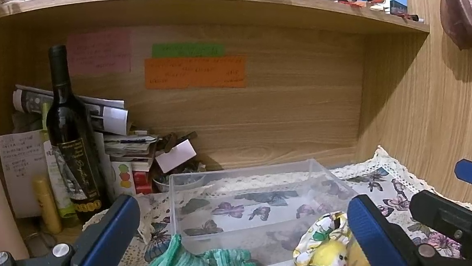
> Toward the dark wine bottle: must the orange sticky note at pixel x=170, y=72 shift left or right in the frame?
left
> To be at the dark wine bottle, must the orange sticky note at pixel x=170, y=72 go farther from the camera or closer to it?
closer
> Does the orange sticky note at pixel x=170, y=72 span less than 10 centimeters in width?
yes
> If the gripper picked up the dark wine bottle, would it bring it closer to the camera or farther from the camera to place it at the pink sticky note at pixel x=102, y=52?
farther
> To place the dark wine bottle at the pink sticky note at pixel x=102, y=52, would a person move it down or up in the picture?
up
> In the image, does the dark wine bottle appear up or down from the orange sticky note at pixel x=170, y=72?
down
